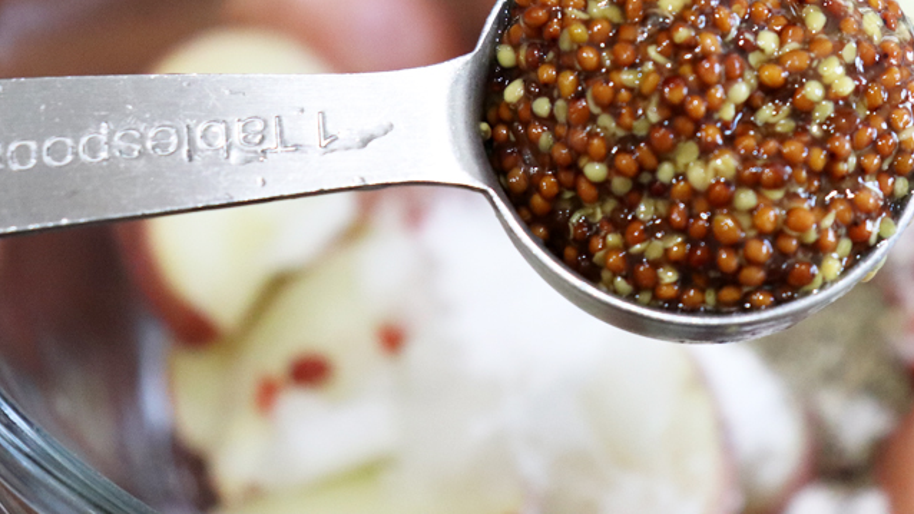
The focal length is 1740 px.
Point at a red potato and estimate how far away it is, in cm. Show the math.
Location: (231, 239)
Opposite edges: (202, 342), (268, 30)
Apparent size = sqrt((268 - 202)^2 + (342 - 30)^2) = 319 px
Real size ≈ 4.3 cm
Depth = focal length * real size / apparent size = 1740 * 4.3 / 319 = 23.5 cm
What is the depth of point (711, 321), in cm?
18.8
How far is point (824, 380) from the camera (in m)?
0.229
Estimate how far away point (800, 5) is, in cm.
18.8
